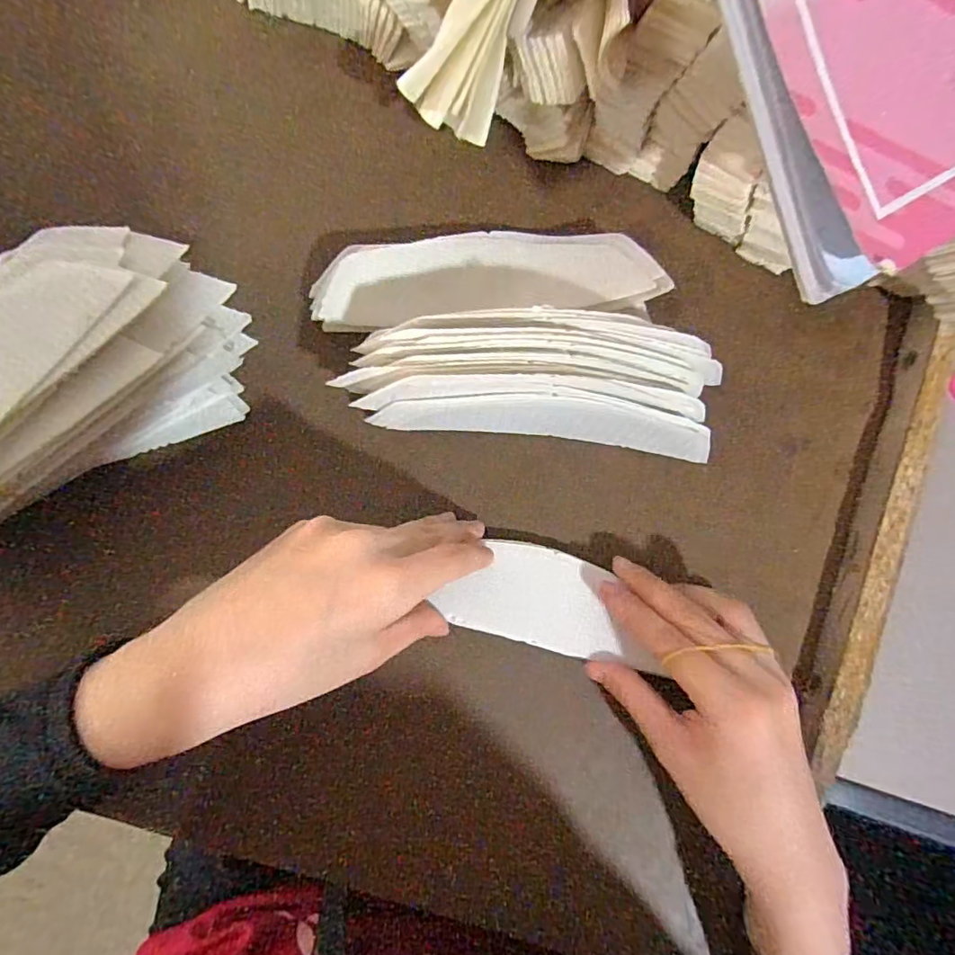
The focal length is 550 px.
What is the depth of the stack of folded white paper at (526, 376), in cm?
29.1
